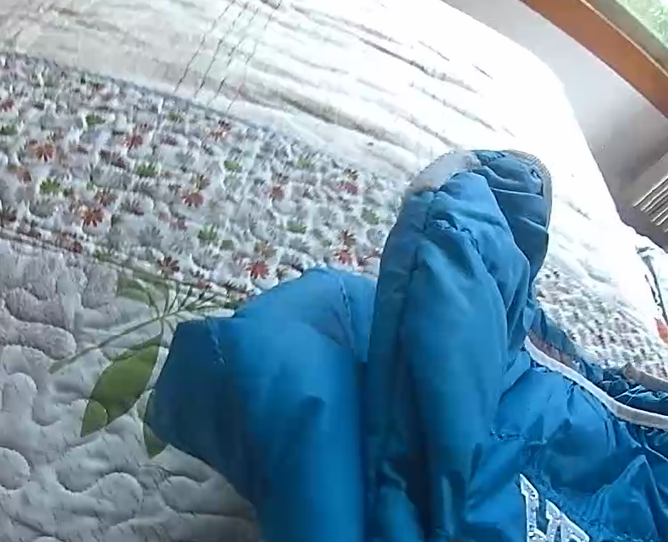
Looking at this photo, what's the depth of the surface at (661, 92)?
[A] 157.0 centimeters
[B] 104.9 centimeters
A
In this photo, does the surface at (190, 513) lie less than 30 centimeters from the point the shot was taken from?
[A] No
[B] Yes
B
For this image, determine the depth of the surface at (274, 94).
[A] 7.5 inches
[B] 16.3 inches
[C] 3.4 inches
B
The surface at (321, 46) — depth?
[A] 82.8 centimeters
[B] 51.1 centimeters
B
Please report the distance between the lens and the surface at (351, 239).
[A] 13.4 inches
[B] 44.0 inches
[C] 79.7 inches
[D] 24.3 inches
A
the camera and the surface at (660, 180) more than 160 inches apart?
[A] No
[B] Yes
A
